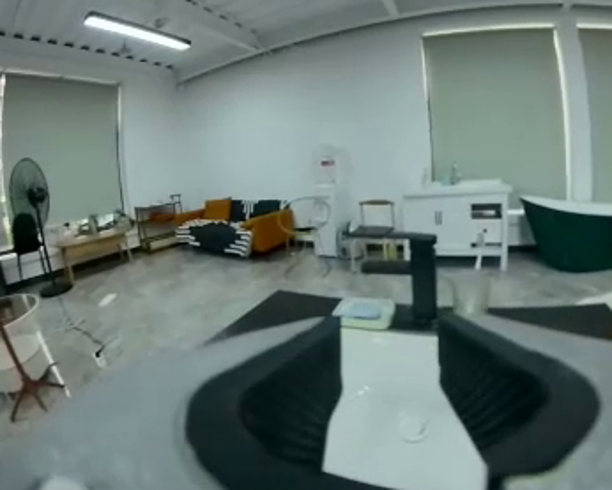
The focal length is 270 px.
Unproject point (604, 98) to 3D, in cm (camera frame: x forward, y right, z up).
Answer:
(132.4, 296.9, 136.6)

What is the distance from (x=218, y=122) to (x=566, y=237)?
14.882ft

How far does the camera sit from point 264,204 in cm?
366.8

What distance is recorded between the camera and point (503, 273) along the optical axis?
6.436 feet

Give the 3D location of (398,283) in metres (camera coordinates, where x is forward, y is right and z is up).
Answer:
(2.231, 0.780, -0.358)

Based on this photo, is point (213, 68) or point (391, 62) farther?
point (213, 68)

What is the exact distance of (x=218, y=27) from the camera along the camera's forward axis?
2.391 meters

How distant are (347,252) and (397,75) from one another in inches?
81.96

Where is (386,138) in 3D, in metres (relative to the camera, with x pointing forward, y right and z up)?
(2.668, 0.857, 1.162)

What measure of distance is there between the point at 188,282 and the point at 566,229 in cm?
358.5

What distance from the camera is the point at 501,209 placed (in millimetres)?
1882

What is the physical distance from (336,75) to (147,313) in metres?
3.089

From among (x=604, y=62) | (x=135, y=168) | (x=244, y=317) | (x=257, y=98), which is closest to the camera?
(x=244, y=317)

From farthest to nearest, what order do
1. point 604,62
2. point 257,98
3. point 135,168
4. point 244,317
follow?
point 135,168, point 257,98, point 604,62, point 244,317

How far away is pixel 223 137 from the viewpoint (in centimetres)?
380.1

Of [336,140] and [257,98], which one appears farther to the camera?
[257,98]

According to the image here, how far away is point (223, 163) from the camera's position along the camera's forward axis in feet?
12.882

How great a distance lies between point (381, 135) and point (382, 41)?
1.120 metres

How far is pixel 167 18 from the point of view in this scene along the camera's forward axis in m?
2.274

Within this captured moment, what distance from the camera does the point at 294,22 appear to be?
8.298ft

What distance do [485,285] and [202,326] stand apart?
2029mm

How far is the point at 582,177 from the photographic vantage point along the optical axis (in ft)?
5.607

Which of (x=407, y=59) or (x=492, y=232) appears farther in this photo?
(x=407, y=59)
